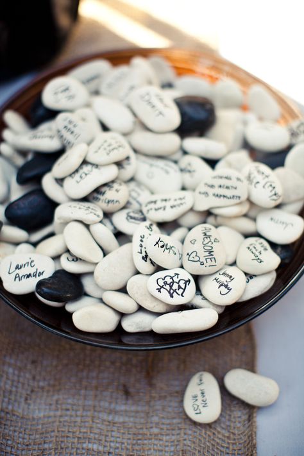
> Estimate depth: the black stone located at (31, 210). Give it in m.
It's about 0.548 m away.
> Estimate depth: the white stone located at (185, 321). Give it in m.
I'd say 0.493 m.
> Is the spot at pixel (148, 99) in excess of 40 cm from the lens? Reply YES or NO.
YES.
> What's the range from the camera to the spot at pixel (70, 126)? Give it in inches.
Somewhere near 22.2 in.
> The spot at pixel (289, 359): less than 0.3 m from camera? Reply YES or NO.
NO.
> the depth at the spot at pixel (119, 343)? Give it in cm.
That's 50.2 cm.
